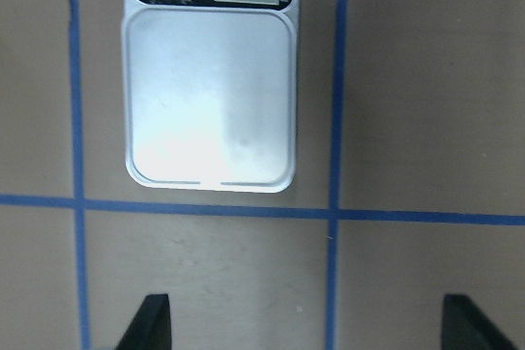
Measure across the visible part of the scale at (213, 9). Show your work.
Actual span: about 14.4 cm
Opposite edges: (124, 64), (295, 68)
Span in pixels = sqrt((295 - 124)^2 + (68 - 64)^2) = 171 px
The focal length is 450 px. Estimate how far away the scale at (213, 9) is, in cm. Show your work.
Depth = focal length * actual span / span in pixels = 450 * 14.4 / 171 = 37.9 cm
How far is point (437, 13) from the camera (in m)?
0.41
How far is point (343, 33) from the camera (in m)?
0.41
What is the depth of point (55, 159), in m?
0.42
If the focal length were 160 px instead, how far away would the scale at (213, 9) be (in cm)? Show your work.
Depth = focal length * actual span / span in pixels = 160 * 14.4 / 171 = 13.5 cm
